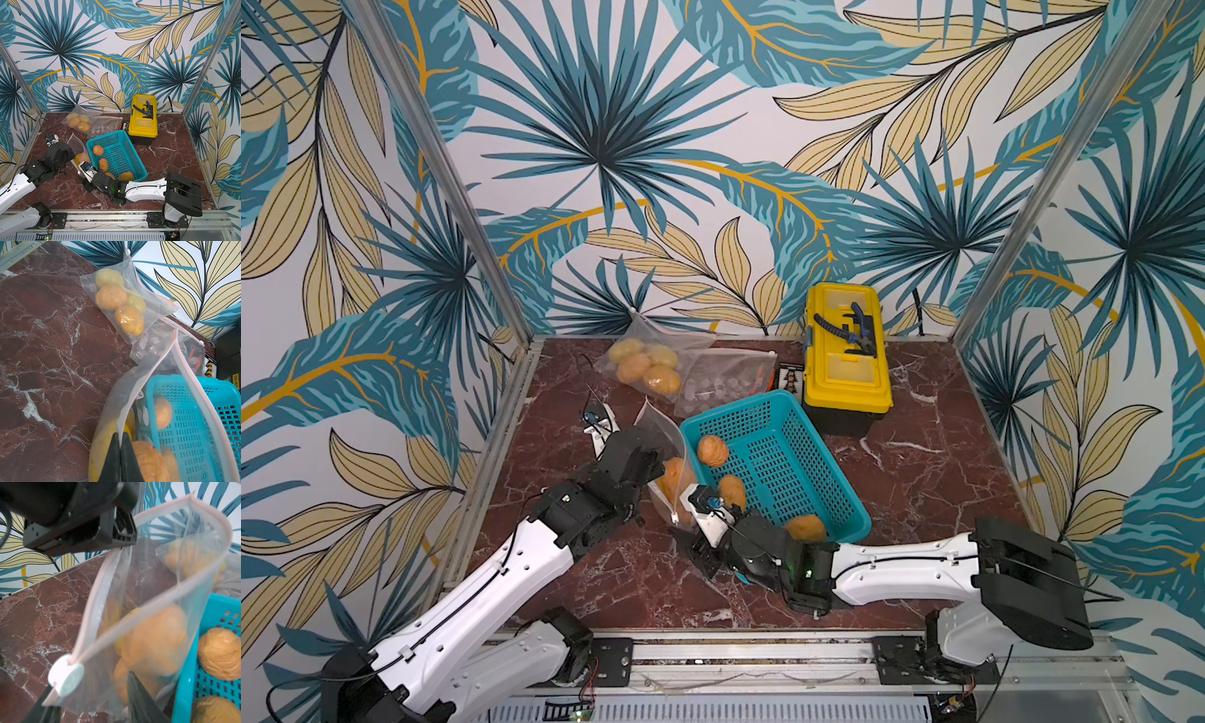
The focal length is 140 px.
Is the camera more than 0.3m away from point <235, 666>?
no
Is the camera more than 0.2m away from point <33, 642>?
yes
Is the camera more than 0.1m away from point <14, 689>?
yes
